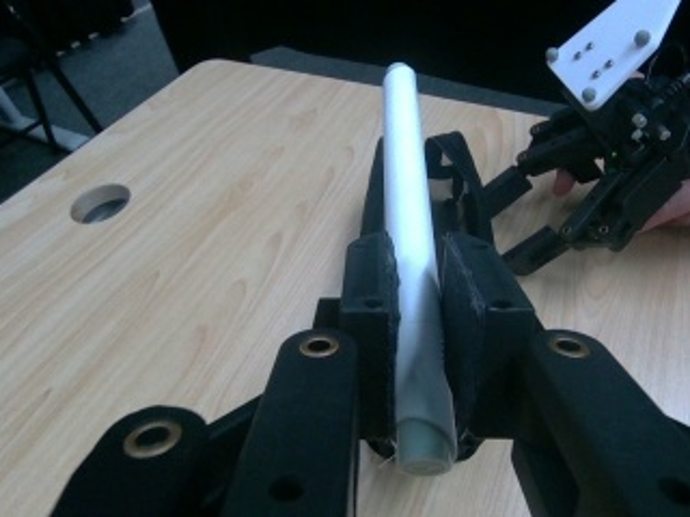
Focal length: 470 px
Say the depth of the smooth white cylindrical tube at column 410, row 216. Use cm. Answer: about 13.4 centimetres
Say the depth of pixel column 367, row 171. Use cm. Answer: about 40.0 centimetres
Say the depth of pixel column 436, row 166. Use cm. Answer: about 33.3 centimetres
Say the depth of pixel column 72, row 29. Use cm. Answer: about 202.7 centimetres
Say the depth of pixel column 65, row 190. Use cm. Answer: about 42.8 centimetres
Say the depth of pixel column 600, row 302. Use cm. Answer: about 28.9 centimetres
From where this photo was taken, how far away is pixel column 563, row 414 (cm)? Answer: about 6.0 centimetres
Distance of pixel column 50, row 242 from the lens (cm)? Answer: about 38.4 centimetres
